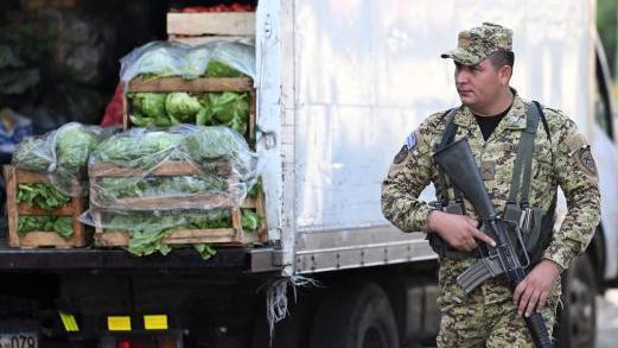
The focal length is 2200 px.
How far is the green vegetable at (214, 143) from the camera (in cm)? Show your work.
Edge pixels: (184, 144), (245, 139)
True size ≈ 27.3 cm
Apparent size = √((245 - 184)² + (144 - 139)²) = 61 px
Depth = focal length · true size / apparent size = 2200 · 27.3 / 61 = 984.6 cm
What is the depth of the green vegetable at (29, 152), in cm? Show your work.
Edge pixels: (11, 159), (52, 159)
True size ≈ 19.2 cm
Apparent size = 52 - 11 = 41 px
Depth = focal length · true size / apparent size = 2200 · 19.2 / 41 = 1030.2 cm
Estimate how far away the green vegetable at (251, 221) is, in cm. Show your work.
Edge pixels: (251, 209), (251, 231)
True size ≈ 9.5 cm
Apparent size = 231 - 209 = 22 px
Depth = focal length · true size / apparent size = 2200 · 9.5 / 22 = 950.0 cm
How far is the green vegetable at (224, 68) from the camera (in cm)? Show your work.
Edge pixels: (202, 75), (245, 75)
True size ≈ 20.2 cm
Apparent size = 245 - 202 = 43 px
Depth = focal length · true size / apparent size = 2200 · 20.2 / 43 = 1033.5 cm
